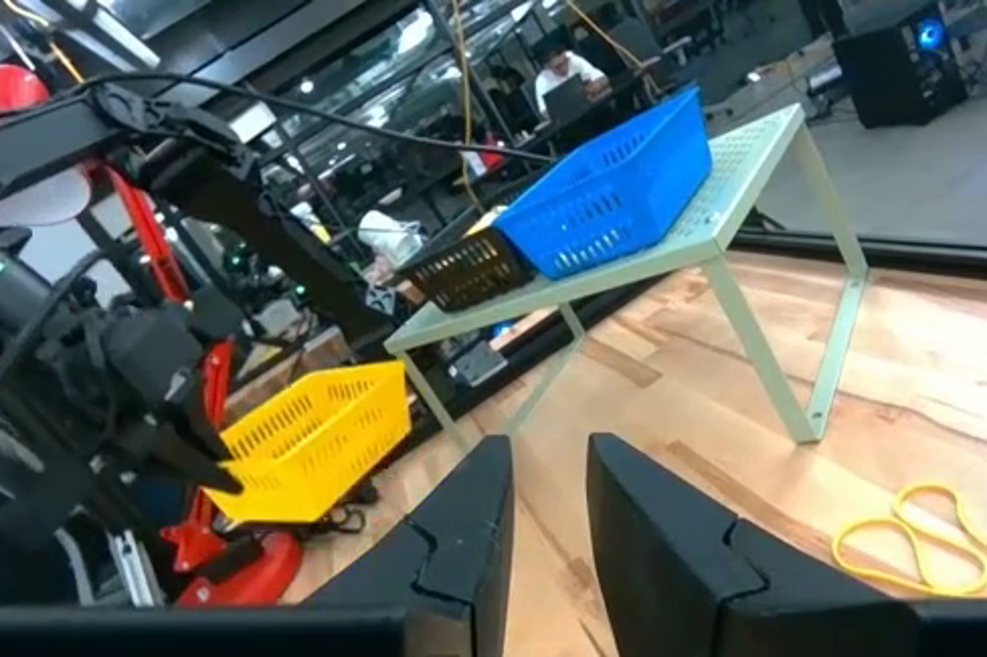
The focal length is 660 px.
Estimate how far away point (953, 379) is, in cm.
39.7
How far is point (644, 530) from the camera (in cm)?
7.8
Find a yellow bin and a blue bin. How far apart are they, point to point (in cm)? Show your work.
Yellow bin: pixel (320, 433), depth: about 43.5 cm
Blue bin: pixel (597, 211), depth: about 40.7 cm
Offset across the image: about 22.7 cm
Depth offset = 43.5 - 40.7 = 2.8 cm
Distance = sqrt(offset across the image^2 + depth offset^2) = sqrt(22.7^2 + 2.8^2) = 22.9 cm
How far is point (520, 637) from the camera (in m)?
0.413
